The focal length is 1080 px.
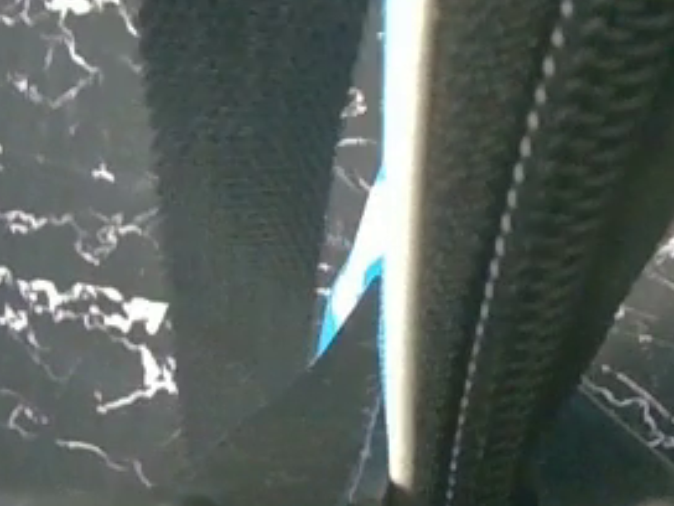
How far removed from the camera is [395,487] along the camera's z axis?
0.281ft

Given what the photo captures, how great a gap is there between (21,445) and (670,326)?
1.335 feet

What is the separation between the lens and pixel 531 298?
76mm

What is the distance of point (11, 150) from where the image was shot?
0.674 metres

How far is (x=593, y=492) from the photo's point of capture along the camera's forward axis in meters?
0.079

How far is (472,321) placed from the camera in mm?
76

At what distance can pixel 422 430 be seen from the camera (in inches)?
3.19

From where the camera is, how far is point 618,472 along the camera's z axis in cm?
8.3

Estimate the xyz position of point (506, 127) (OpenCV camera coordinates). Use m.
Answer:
(0.011, -0.008, 0.069)

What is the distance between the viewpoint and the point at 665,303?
45.7 cm

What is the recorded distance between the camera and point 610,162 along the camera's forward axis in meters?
0.071

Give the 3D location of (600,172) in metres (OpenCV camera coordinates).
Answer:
(0.018, -0.005, 0.071)

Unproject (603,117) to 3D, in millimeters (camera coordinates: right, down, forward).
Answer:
(17, -9, 68)
